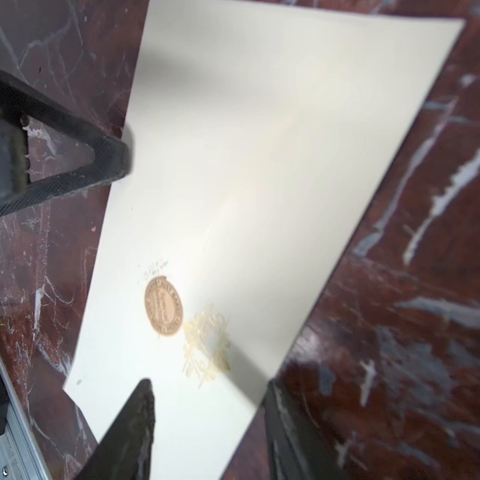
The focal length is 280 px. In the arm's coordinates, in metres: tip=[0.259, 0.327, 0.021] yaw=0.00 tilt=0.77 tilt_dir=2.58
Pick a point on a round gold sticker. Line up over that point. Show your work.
Round gold sticker: pixel (162, 301)
Spot straight below the gripper: (233, 372)
Error right in the image: about -0.038 m
Error up in the image: about 0.017 m
Image right, in the arm's axes = (cos(yaw), sin(yaw)) = (cos(0.00), sin(0.00)) = (1.000, 0.000)
Image up, in the arm's axes = (-sin(yaw), cos(yaw)) = (0.000, 1.000)
Move = error right * image right + error up * image up = -0.038 * (1.000, 0.000) + 0.017 * (0.000, 1.000) = (-0.038, 0.017) m
New position = tip + move = (0.259, 0.327) + (-0.038, 0.017) = (0.221, 0.344) m
Distance to move = sqrt((-0.038)^2 + 0.017^2) = 0.042 m
Lined up to begin with (within 0.02 m)? 0.042 >= 0.02, so no
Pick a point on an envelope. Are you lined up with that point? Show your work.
Envelope: pixel (277, 97)
Spot straight below the gripper: (233, 372)
Error right in the image: about 0.016 m
Error up in the image: about 0.089 m
Image right, in the arm's axes = (cos(yaw), sin(yaw)) = (cos(0.00), sin(0.00)) = (1.000, 0.000)
Image up, in the arm's axes = (-sin(yaw), cos(yaw)) = (0.000, 1.000)
Move = error right * image right + error up * image up = 0.016 * (1.000, 0.000) + 0.089 * (0.000, 1.000) = (0.016, 0.089) m
New position = tip + move = (0.259, 0.327) + (0.016, 0.089) = (0.275, 0.416) m
Distance to move = sqrt(0.016^2 + 0.089^2) = 0.090 m
Lined up (within 0.02 m)? 0.090 >= 0.02, so no
